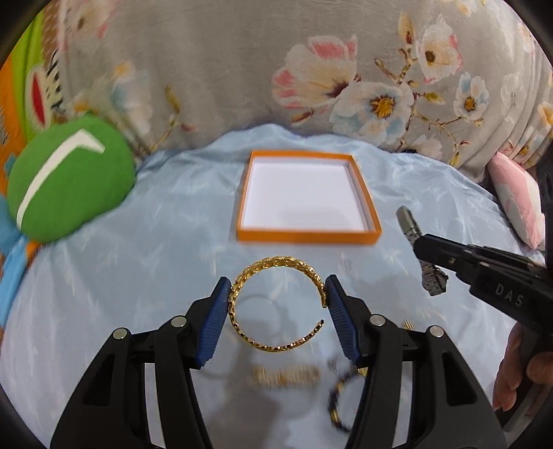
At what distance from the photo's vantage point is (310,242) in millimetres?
295

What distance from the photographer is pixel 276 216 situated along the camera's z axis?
13.17 inches

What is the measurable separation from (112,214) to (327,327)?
401 mm

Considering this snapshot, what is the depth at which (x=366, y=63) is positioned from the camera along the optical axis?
32.1 centimetres

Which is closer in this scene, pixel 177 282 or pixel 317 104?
pixel 177 282

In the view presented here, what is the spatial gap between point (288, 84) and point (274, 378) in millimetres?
478

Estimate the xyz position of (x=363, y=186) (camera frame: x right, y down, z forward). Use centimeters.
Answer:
(15.4, -6.8, 35.3)

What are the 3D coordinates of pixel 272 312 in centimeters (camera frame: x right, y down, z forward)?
(-0.4, 9.6, 21.8)

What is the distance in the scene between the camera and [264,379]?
159 mm

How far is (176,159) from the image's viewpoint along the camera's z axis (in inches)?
17.31

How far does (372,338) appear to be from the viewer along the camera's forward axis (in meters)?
0.068

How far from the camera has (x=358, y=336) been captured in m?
0.070

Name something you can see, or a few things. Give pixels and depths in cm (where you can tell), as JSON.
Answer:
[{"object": "gold bangle", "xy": [277, 304]}, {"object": "orange box", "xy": [308, 238], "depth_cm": 29.0}]

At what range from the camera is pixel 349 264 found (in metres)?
0.273

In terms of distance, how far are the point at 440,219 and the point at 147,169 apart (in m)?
0.684

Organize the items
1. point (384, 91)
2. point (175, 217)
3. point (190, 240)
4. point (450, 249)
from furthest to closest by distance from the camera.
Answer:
1. point (384, 91)
2. point (175, 217)
3. point (190, 240)
4. point (450, 249)

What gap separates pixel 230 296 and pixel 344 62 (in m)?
0.456

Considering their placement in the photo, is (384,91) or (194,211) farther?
(384,91)
